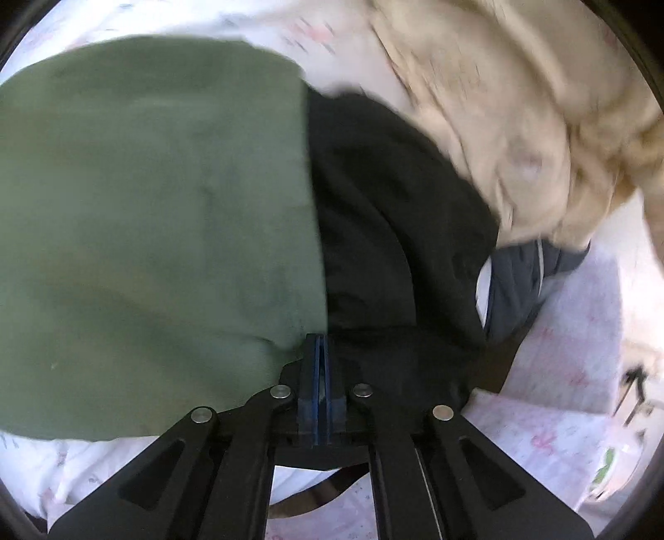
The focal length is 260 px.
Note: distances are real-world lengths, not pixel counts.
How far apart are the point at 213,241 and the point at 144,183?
0.050 metres

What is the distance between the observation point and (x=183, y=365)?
0.112 metres

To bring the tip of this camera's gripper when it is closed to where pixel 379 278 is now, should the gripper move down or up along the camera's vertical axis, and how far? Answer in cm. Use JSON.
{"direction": "up", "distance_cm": 3.6}

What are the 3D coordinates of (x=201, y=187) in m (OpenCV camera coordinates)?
(-0.059, -0.044, 0.111)

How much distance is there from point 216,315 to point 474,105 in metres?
0.244

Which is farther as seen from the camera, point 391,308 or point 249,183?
point 391,308

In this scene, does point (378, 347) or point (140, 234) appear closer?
point (140, 234)

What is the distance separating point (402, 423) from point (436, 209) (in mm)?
118

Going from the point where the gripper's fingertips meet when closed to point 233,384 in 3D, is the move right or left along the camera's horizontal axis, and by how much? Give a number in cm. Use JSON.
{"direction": "left", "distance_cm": 4.7}

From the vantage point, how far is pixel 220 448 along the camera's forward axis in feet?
0.197

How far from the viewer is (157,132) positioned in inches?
3.82

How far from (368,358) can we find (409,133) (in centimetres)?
13.5

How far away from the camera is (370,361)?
0.464 feet

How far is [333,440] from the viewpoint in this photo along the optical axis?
0.216ft

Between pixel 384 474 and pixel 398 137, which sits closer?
pixel 384 474

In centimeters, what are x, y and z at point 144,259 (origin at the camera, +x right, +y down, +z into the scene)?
(-8.6, -0.9, 10.2)

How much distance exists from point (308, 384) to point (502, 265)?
0.878 feet

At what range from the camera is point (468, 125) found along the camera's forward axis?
16.6cm

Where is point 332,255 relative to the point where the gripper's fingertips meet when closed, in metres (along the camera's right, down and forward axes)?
(0.004, -0.048, 0.002)

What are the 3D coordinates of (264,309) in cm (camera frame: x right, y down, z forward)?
(-2.9, 1.6, 12.5)

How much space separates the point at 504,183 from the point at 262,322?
9.58 inches

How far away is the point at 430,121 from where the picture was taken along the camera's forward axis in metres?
0.173

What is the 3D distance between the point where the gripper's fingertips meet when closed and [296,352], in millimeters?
15

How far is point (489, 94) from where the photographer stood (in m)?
0.132

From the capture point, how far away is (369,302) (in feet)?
0.448
